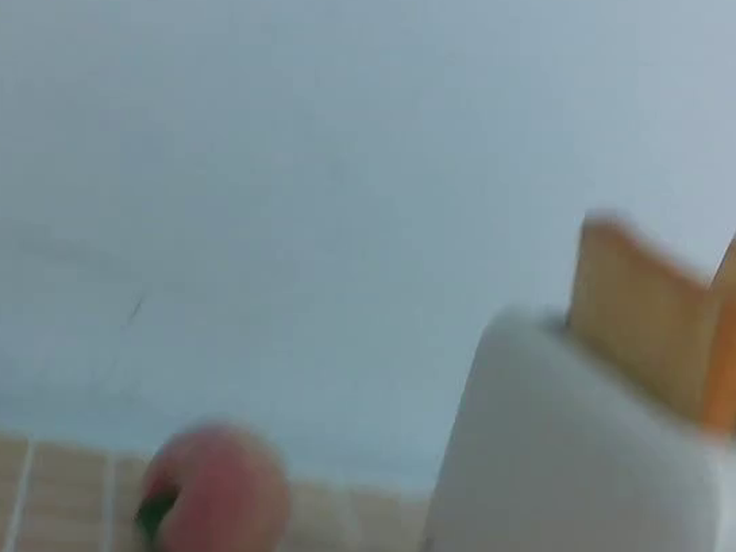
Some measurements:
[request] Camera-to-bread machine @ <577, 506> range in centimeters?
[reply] Approx. 45.5 cm.
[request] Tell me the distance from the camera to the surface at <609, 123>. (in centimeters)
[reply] Approx. 76.4 cm.
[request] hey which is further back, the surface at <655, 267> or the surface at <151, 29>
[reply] The surface at <151, 29>.
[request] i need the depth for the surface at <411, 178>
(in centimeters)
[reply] Approx. 74.8 cm.
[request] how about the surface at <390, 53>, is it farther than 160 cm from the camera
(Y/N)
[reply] N.
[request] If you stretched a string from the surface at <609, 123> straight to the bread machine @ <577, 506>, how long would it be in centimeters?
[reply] Approx. 36.4 cm.
